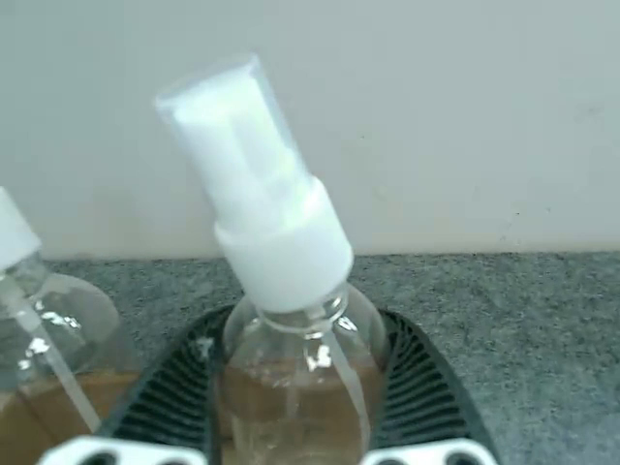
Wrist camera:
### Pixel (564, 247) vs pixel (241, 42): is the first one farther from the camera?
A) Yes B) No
A

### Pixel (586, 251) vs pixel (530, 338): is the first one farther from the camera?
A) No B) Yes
B

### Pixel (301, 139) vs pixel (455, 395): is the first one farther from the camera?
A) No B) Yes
B

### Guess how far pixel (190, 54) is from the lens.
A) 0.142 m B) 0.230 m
B

